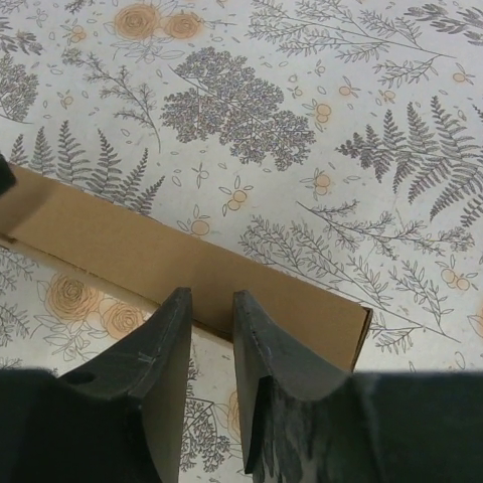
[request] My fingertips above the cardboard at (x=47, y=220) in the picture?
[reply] no
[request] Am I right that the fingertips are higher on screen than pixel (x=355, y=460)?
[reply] yes
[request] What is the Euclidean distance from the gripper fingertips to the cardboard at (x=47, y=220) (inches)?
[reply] 2.9
